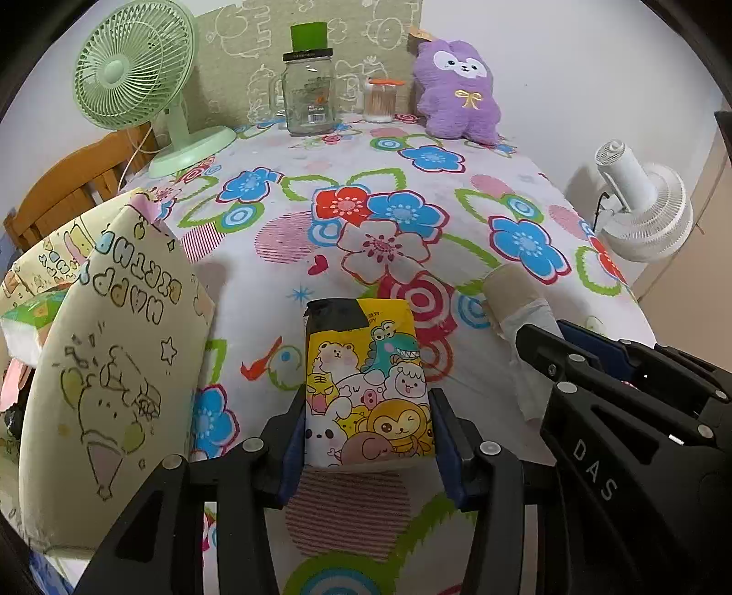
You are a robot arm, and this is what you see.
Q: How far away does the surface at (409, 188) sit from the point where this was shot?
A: ~25.4 cm.
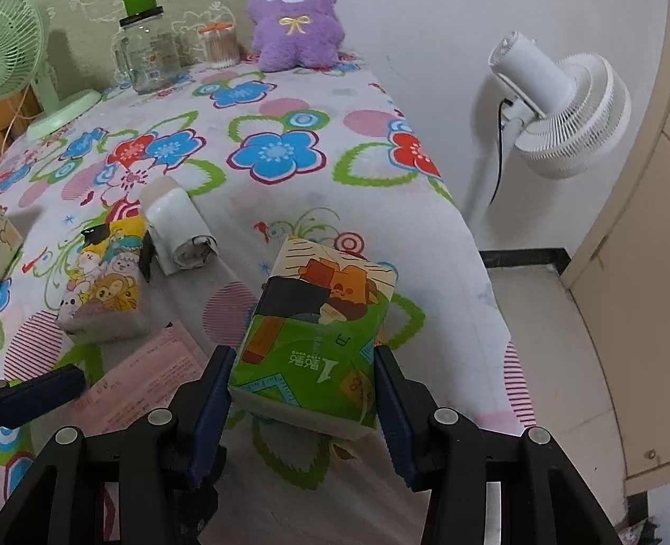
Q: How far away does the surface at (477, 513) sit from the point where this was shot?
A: ~4.6 cm.
